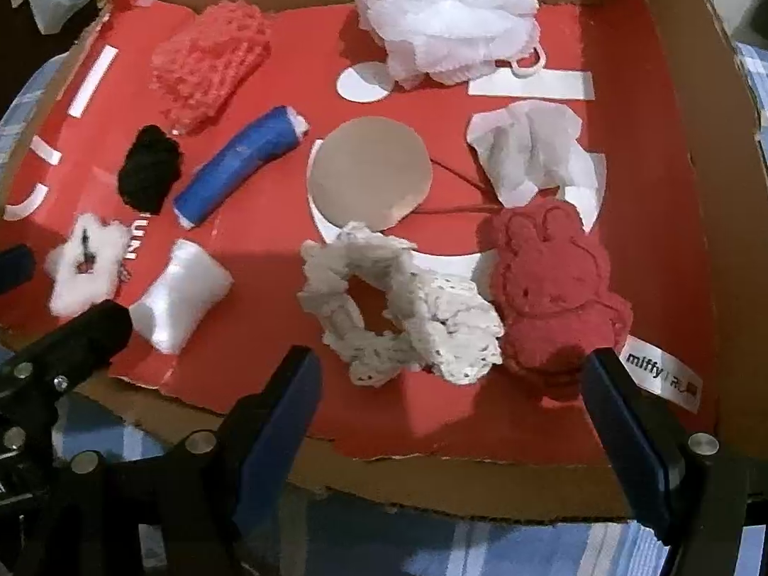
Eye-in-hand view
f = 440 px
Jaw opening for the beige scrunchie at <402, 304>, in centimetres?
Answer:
4.8 centimetres
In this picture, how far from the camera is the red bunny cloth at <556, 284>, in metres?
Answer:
0.135 metres
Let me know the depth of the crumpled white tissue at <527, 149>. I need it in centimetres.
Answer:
17.5 centimetres
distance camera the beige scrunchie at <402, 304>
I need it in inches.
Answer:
5.7 inches
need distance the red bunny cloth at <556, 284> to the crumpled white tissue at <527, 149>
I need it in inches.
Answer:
2.5 inches
